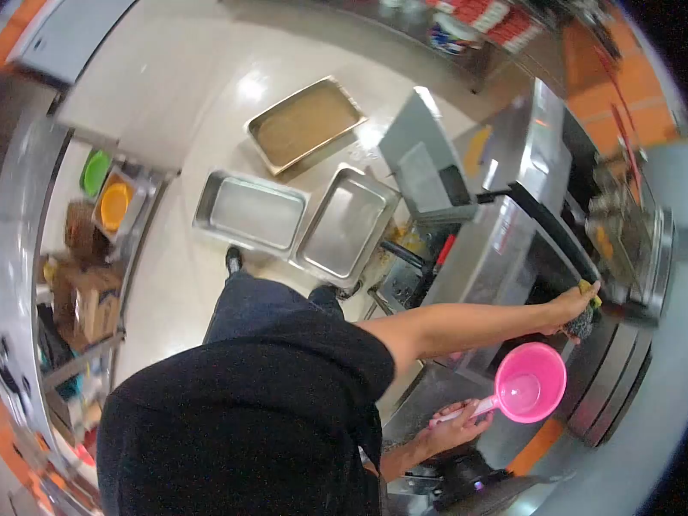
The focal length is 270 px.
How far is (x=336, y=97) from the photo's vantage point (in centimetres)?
111.7

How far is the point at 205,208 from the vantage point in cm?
119.0

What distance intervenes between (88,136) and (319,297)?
1.656 metres

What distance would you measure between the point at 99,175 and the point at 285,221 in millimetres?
1109

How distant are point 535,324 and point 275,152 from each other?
1.221 m

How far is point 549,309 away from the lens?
30.9cm

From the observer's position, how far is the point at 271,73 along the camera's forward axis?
131.0cm

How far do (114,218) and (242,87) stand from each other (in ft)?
3.498

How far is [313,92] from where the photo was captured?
110.6cm

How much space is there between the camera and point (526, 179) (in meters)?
0.496

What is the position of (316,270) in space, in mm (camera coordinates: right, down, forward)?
(-131, 60, 1238)

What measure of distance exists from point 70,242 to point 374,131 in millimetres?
1899

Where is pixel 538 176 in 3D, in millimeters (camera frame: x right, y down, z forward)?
(475, -197, 486)

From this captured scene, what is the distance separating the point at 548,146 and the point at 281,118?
44.25 inches

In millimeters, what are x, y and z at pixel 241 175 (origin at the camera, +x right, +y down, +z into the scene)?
(-519, -432, 1247)

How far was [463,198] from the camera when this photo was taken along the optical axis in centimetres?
70.3

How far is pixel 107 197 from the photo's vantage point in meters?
0.943

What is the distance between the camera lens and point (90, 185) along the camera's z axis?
35.72 inches
